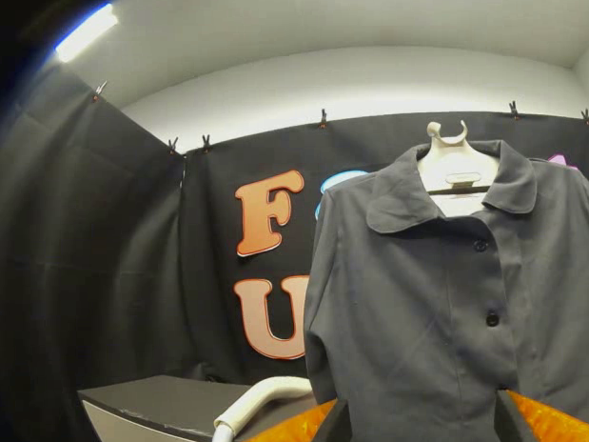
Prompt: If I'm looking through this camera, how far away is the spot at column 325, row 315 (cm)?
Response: about 33.6 centimeters

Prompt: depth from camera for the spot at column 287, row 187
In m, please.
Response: about 1.309 meters

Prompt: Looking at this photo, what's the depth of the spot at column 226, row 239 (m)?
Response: about 1.324 meters

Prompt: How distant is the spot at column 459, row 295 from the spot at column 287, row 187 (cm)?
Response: about 105.5 centimeters

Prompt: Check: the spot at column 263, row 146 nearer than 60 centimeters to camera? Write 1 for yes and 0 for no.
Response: 0

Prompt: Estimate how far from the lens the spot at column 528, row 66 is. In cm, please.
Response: about 136.0 centimeters

